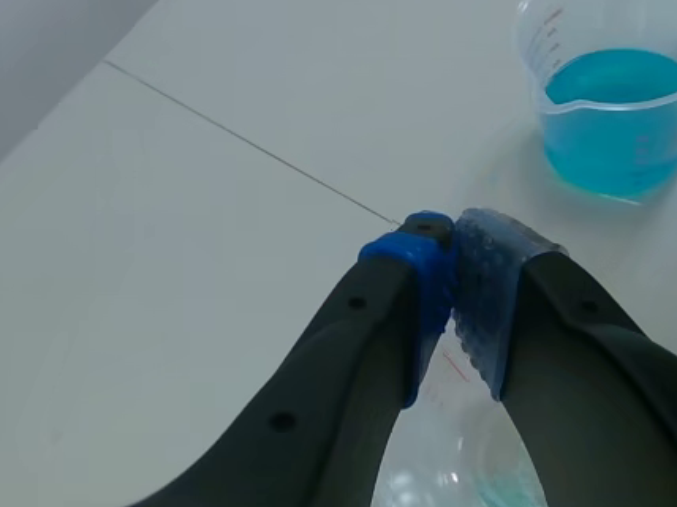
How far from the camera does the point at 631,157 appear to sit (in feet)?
0.905

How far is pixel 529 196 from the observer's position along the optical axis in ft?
1.075

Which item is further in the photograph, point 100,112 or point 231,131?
point 100,112

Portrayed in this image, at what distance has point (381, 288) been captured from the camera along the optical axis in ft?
0.316

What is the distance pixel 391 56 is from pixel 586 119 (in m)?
0.179

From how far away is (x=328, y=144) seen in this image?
390 millimetres

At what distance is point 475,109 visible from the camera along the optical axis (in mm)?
364

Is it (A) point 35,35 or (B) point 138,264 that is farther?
(A) point 35,35

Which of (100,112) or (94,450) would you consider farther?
(100,112)

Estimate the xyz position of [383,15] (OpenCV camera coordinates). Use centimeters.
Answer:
(3.1, -16.6, 42.2)

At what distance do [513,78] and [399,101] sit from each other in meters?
0.072

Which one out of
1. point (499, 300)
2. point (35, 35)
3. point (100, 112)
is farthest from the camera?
point (35, 35)

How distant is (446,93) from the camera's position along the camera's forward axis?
375mm

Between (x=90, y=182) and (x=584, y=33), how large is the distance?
0.335 metres

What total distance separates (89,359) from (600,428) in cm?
35.3

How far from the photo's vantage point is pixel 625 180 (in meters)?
0.294

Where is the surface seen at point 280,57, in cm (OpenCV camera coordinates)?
(-4.0, -13.9, 43.7)

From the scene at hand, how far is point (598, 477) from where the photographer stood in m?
0.080

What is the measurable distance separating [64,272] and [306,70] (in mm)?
206

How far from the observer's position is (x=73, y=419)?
0.366 metres

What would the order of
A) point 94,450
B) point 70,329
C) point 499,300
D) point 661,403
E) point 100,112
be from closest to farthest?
point 661,403
point 499,300
point 94,450
point 70,329
point 100,112

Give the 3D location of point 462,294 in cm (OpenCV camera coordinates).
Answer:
(2.5, 0.8, 12.3)
